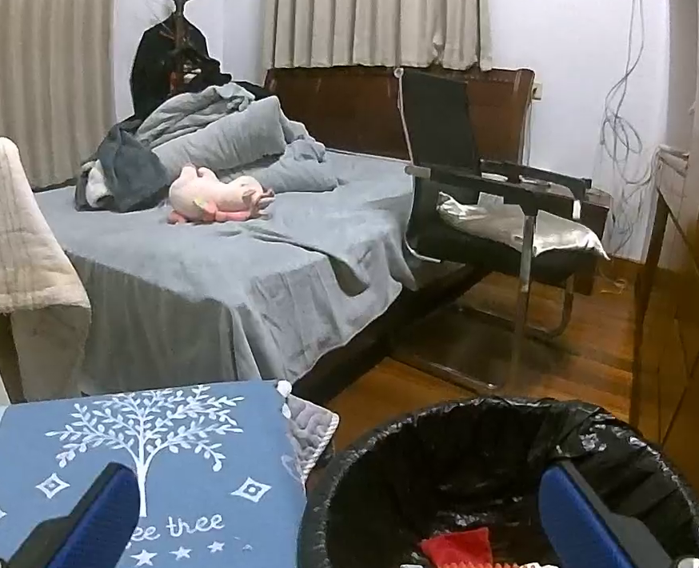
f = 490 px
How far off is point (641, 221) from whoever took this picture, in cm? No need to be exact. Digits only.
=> 225
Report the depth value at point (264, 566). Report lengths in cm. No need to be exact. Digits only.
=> 31
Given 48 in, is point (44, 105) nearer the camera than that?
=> no
